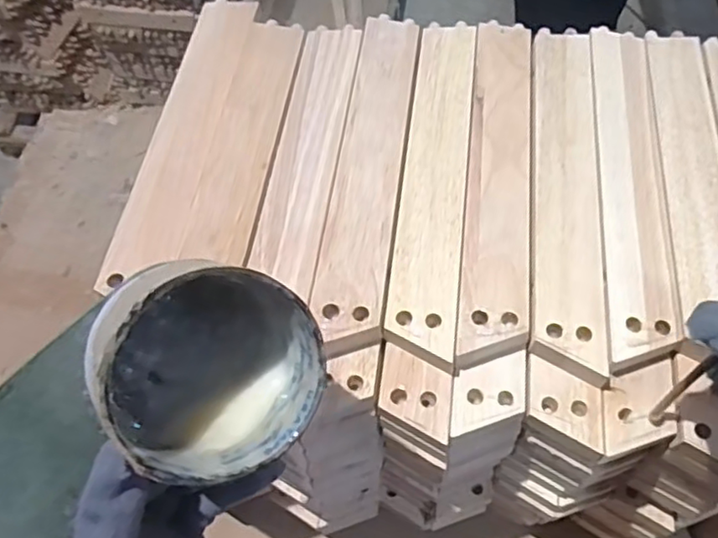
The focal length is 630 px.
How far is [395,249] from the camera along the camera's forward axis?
1.329ft

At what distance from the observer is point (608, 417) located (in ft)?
1.168

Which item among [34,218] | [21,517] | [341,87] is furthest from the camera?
[34,218]

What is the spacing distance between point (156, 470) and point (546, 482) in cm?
31.1

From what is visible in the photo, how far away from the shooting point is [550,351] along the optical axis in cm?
36.8

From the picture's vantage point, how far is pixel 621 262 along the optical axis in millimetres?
386

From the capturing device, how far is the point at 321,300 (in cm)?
39.0

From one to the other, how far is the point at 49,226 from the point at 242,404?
66.0cm

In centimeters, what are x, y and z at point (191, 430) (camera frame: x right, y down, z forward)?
(-7.0, 6.9, 27.5)

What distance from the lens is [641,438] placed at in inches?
13.68

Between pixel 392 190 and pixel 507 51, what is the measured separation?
0.167 meters

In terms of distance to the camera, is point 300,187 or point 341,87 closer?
point 300,187

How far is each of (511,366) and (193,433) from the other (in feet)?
0.633

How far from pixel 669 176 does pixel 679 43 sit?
0.150m

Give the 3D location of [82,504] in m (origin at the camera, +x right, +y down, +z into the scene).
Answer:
(-0.106, 0.092, 0.257)

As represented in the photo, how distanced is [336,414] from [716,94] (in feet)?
1.223

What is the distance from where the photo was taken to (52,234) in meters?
0.838

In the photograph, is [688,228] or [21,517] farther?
[688,228]

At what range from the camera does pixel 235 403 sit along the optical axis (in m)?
0.281

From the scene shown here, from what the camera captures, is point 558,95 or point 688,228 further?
point 558,95

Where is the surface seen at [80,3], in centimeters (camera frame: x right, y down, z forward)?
(-64.9, -62.8, 158.7)

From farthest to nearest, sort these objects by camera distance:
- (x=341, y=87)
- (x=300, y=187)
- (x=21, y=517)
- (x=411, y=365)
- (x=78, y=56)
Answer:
(x=78, y=56)
(x=341, y=87)
(x=300, y=187)
(x=411, y=365)
(x=21, y=517)

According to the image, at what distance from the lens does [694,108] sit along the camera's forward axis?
45.4 cm
